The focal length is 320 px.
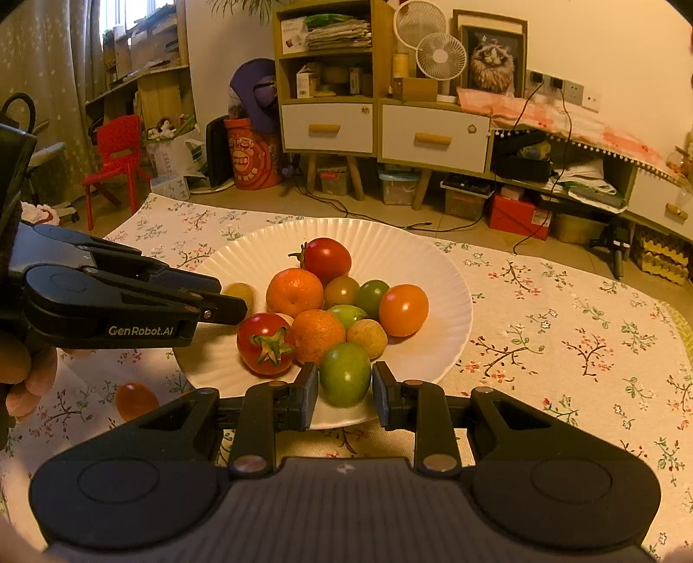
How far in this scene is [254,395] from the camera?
8.6cm

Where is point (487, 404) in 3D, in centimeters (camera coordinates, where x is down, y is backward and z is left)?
(3.0, -7.8, -3.9)

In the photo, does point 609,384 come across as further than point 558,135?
No

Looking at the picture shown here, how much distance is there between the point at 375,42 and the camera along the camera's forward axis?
2.674 ft

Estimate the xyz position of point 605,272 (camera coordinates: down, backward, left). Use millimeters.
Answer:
(-76, -834, -895)

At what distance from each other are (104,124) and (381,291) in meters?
2.374

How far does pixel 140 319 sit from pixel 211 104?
5.935 feet

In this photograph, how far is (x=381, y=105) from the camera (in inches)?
36.94

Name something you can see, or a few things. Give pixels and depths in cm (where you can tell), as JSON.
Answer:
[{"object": "green tomato", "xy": [345, 373], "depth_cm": 13.6}, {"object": "white paper plate", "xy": [433, 269], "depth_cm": 24.6}, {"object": "floral tablecloth", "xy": [563, 346], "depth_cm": 21.3}, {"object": "small orange fruit", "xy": [135, 399], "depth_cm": 17.1}, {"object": "tan round fruit", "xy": [239, 291]}]

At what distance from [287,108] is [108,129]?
3.399 feet

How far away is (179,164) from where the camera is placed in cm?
138.0

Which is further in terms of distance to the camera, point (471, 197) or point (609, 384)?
point (471, 197)

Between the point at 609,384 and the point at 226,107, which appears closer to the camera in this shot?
the point at 609,384

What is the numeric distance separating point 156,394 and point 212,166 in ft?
4.461

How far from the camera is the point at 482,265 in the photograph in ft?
0.982

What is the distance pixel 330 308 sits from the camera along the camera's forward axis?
22.1 cm

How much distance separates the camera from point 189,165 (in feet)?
4.651

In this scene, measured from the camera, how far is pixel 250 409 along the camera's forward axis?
0.254 ft
